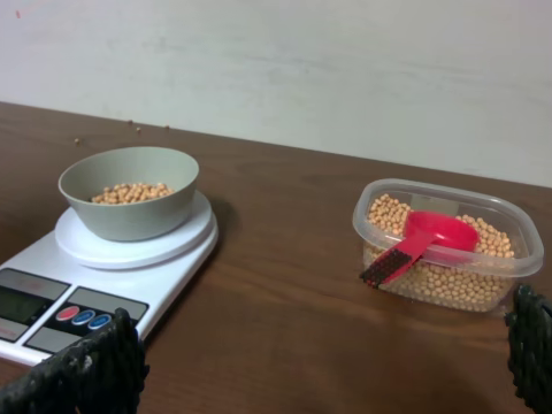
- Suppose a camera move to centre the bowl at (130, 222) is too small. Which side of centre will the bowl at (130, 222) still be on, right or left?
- left
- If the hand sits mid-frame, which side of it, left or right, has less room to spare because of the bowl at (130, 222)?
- left
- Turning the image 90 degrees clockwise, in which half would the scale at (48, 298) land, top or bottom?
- top
